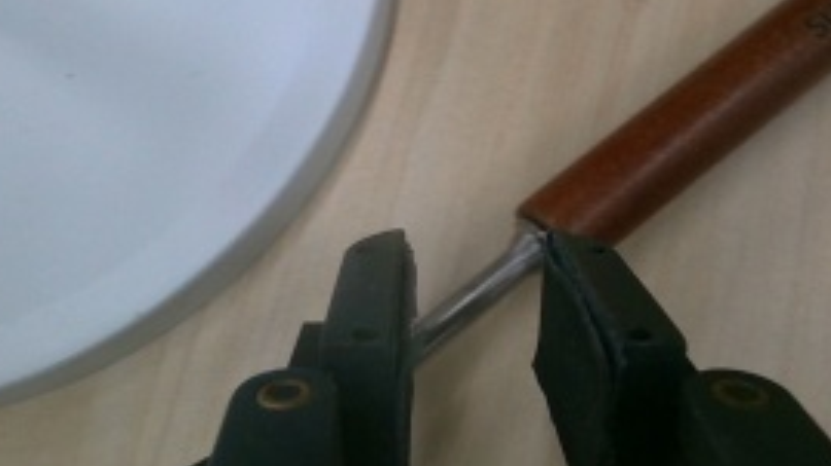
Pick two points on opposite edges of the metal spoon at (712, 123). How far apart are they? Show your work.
Physical size ≈ 1.6 cm
Edge pixels: (680, 82), (731, 148)
Apparent size = √((731 - 680)² + (148 - 82)²) = 83 px
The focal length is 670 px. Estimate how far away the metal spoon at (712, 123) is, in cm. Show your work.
Depth = focal length × physical size / apparent size = 670 × 1.6 / 83 = 12.9 cm
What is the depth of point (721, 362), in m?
0.132
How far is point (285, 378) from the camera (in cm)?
7.3
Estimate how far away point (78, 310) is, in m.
0.129
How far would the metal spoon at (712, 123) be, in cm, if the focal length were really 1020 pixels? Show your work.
Depth = focal length × physical size / apparent size = 1020 × 1.6 / 83 = 19.7 cm
